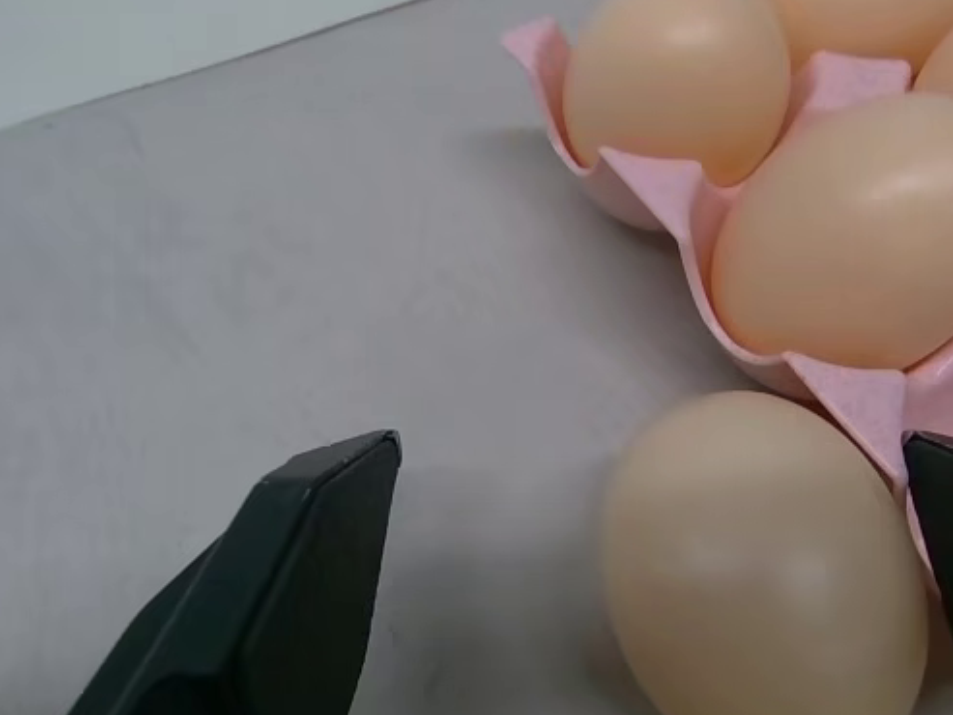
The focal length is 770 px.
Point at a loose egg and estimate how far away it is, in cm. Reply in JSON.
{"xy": [768, 582], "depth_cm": 8.1}
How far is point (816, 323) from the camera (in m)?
0.104
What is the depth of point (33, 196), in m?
0.145
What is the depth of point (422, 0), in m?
0.191
